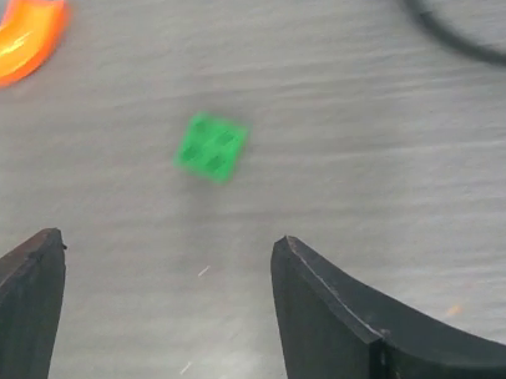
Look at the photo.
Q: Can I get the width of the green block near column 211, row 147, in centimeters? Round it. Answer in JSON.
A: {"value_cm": 3}
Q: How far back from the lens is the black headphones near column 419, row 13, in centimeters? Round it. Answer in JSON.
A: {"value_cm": 32}
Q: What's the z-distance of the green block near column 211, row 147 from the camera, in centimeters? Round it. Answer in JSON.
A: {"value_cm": 32}
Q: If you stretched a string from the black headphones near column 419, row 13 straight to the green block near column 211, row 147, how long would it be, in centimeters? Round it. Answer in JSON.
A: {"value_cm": 15}
